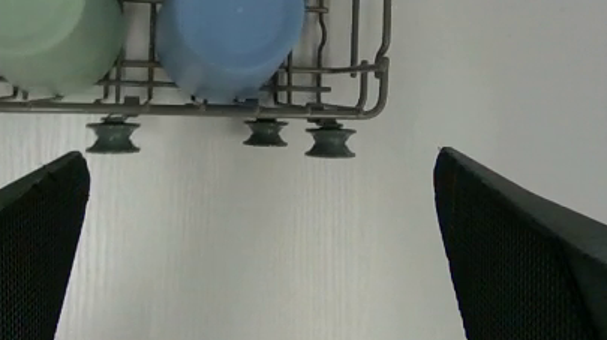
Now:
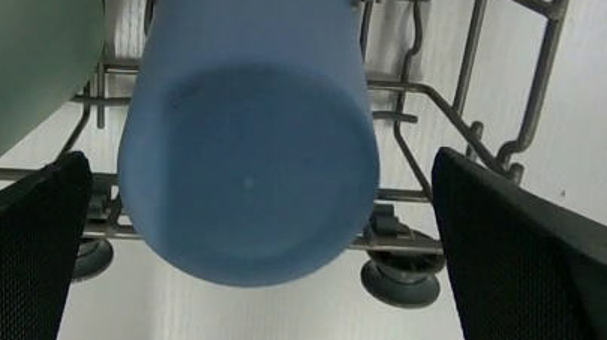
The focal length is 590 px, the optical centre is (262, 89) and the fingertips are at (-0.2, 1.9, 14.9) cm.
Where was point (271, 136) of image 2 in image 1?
out of view
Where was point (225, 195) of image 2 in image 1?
[229, 15]
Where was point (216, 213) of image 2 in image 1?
[225, 25]
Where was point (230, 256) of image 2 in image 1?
[233, 51]
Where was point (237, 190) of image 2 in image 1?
[234, 14]
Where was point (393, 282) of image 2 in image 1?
[325, 140]
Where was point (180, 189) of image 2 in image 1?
[206, 12]
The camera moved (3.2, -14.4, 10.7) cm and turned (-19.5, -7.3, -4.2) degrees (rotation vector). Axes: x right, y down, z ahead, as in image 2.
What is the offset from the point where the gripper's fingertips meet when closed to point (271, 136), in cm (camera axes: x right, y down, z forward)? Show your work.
In image 1: out of view, so can't triangulate
Depth ≈ 12.8 cm
Right of the camera = (x - centre x) × depth / focal length = (271 - 262) × 12.8 / 590 = 0.2 cm
Down from the camera = (y - centre y) × depth / focal length = (136 - 89) × 12.8 / 590 = 1.0 cm
From the fingertips = (right, down, depth) - fingertips = (0.2, 1.0, 12.8) - (-0.2, 1.9, 14.9) = (0.4, -0.9, -2.1) cm
Is that point where the fingertips would close? no
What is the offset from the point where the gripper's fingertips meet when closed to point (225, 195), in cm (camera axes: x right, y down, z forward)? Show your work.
In image 1: (229, 15)
Lens distortion: small
Corrected for the turn = (229, 15) rotated by (19.5, 7.3, 4.2) degrees = (320, -207)
Disparity in y = -207 - 195 = -402 px
Pixels from centre = -207 - 89 = -296 px
Depth = (focal length × move down - pixels from centre × move ahead) / disparity = (590 × (-14.4) - (-296) × 10.7) / (-402) = (-8496 - (-3167.2)) / (-402) = -5328.8 / (-402) = 13.3 cm
Right of the camera = (x - centre x) × depth / focal length = (225 - 262) × 13.3 / 590 = -0.8 cm
Down from the camera = (y - centre y) × depth / focal length = (195 - 89) × 13.3 / 590 = 2.4 cm
From the fingertips = (right, down, depth) - fingertips = (-0.8, 2.4, 13.3) - (-0.2, 1.9, 14.9) = (-0.6, 0.5, -1.6) cm
Is that point where the fingertips would close? yes
